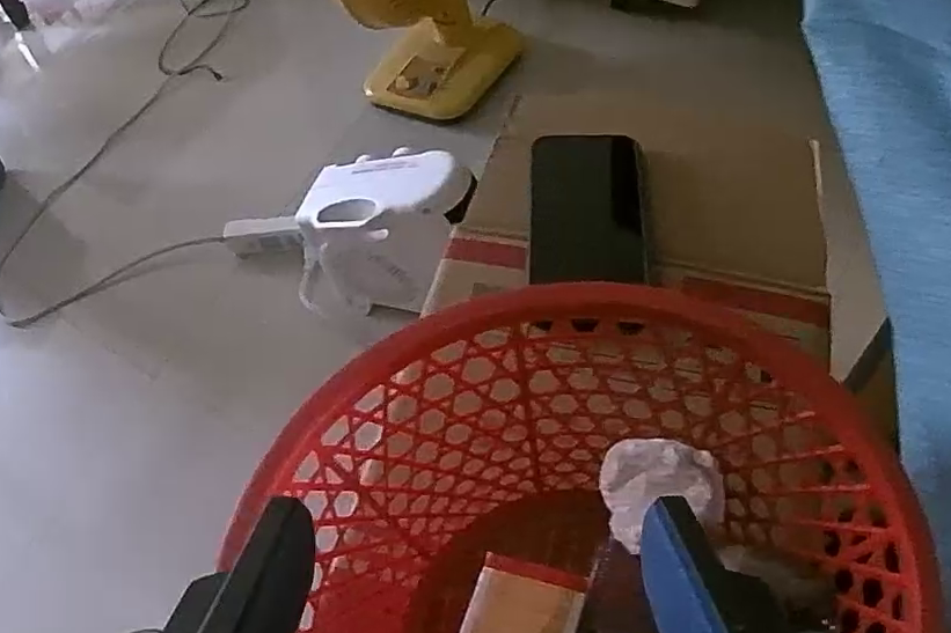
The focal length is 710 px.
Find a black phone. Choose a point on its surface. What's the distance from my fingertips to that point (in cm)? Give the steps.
Where the fingertips would meet: at (470, 514), depth ≈ 13.1 cm
Black phone: at (586, 210), depth ≈ 41.9 cm
Forward = object depth - fingertip depth = 41.9 - 13.1 = 28.8 cm
Right of the fingertips ≈ 6.9 cm
Down from the fingertips ≈ -10.6 cm
Total distance = sqrt(forward^2 + right^2 + down^2) = sqrt(28.8^2 + 6.9^2 + (-10.6)^2) = 31.5 cm
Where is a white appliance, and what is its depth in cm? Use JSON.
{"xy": [377, 219], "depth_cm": 72.5}
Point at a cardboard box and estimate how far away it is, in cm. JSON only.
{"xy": [740, 228], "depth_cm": 41.2}
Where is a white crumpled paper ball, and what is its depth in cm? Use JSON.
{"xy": [658, 473], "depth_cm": 27.2}
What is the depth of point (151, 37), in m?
1.36
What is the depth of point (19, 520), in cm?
82.3
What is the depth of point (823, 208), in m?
0.41
